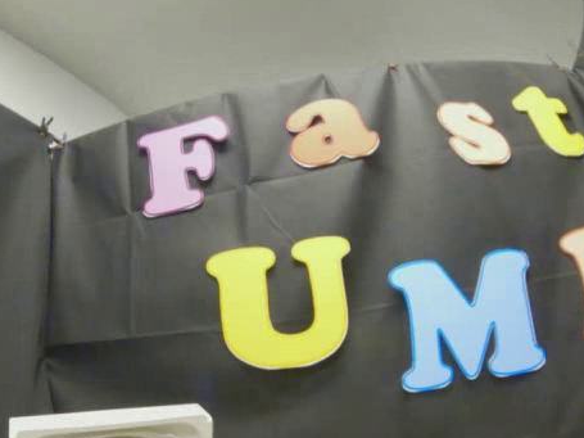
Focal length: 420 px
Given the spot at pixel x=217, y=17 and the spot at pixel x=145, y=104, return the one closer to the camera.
The spot at pixel x=217, y=17.

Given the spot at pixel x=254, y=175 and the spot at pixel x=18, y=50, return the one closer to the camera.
The spot at pixel x=254, y=175.

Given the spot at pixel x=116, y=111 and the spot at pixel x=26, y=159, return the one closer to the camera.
The spot at pixel x=26, y=159.

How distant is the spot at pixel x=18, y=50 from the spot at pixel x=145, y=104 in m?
1.2 m.

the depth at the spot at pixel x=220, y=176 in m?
1.2 m.

